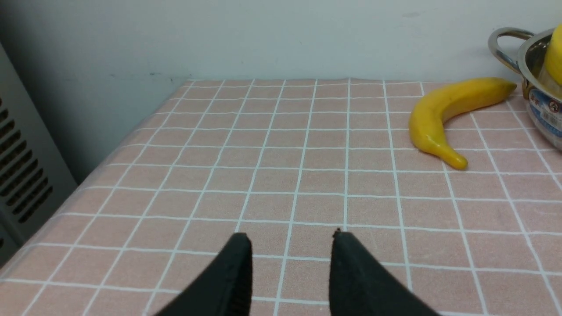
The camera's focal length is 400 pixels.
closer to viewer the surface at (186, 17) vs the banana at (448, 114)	banana at (448, 114)
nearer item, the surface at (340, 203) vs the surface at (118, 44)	surface at (340, 203)
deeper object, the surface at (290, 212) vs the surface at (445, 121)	surface at (445, 121)
